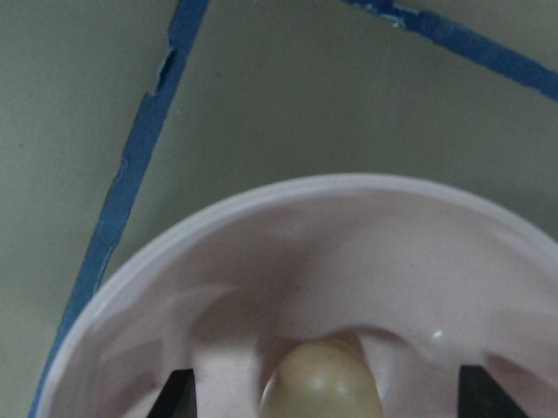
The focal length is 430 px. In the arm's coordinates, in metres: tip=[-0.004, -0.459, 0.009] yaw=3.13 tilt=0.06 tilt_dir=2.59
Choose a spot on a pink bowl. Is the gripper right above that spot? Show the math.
Pink bowl: at (363, 232)
Spot straight below the gripper: (323, 378)
Offset right in the picture ≈ 0.015 m
Offset up in the picture ≈ 0.054 m
Picture right, in the arm's axes = (cos(yaw), sin(yaw)) = (cos(3.13), sin(3.13)) = (-1.000, 0.012)
Picture up, in the arm's axes = (-sin(yaw), cos(yaw)) = (-0.012, -1.000)
Move = offset right * picture right + offset up * picture up = 0.015 * (-1.000, 0.012) + 0.054 * (-0.012, -1.000) = (-0.016, -0.054) m
Goal = tip + move = (-0.004, -0.459) + (-0.016, -0.054) = (-0.020, -0.513) m
Distance to move = sqrt((-0.016)^2 + (-0.054)^2) = 0.056 m
Lined up (within 0.02 m)? 0.056 >= 0.02, so no
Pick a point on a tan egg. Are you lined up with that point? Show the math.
Tan egg: at (319, 396)
Spot straight below the gripper: (323, 378)
Offset right in the picture ≈ -0.003 m
Offset up in the picture ≈ 0.004 m
Picture right, in the arm's axes = (cos(yaw), sin(yaw)) = (cos(3.13), sin(3.13)) = (-1.000, 0.012)
Picture up, in the arm's axes = (-sin(yaw), cos(yaw)) = (-0.012, -1.000)
Move = offset right * picture right + offset up * picture up = -0.003 * (-1.000, 0.012) + 0.004 * (-0.012, -1.000) = (0.003, -0.004) m
Goal = tip + move = (-0.004, -0.459) + (0.003, -0.004) = (-0.001, -0.463) m
Distance to move = sqrt(0.003^2 + (-0.004)^2) = 0.005 m
Lined up (within 0.02 m)? 0.005 < 0.02, so yes
